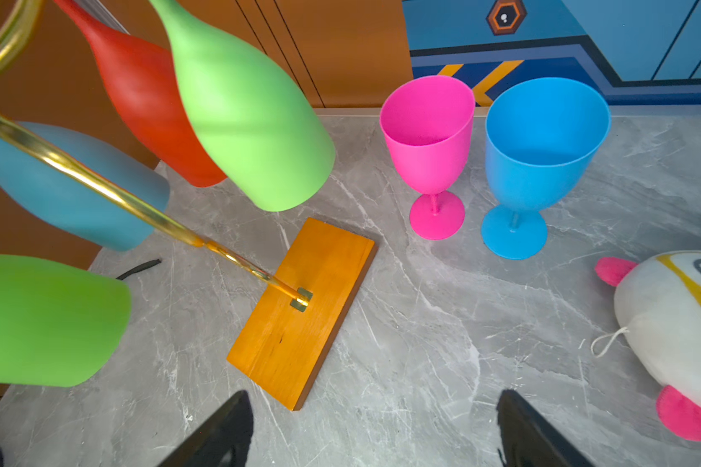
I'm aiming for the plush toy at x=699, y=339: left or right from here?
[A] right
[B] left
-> [A]
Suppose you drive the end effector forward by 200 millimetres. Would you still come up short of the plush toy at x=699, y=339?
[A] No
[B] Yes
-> [A]
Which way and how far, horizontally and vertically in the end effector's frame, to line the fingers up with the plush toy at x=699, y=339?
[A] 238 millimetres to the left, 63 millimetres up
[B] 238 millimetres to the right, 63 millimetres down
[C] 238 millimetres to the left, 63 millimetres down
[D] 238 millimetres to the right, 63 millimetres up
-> [B]
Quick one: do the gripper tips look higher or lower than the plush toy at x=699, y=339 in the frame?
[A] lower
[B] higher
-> [A]
